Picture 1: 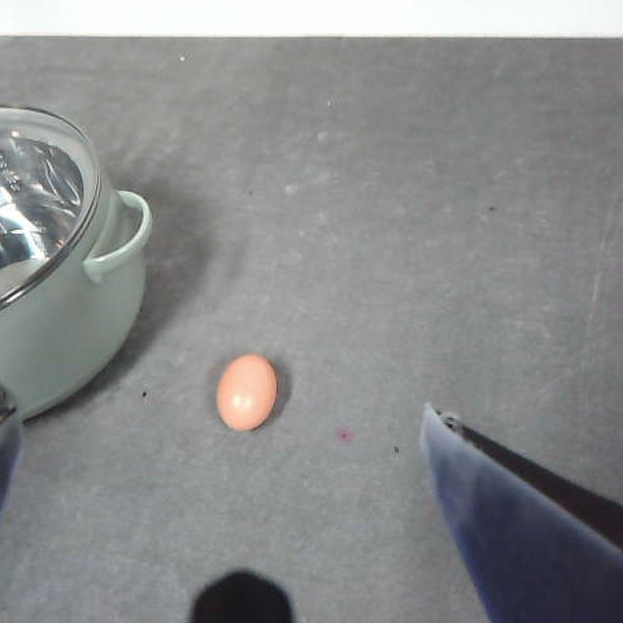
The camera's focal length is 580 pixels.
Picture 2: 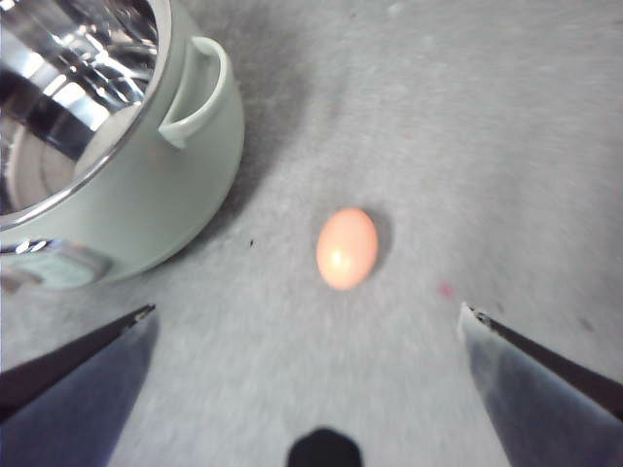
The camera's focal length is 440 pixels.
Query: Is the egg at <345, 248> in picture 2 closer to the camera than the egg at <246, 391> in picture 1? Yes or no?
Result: Yes
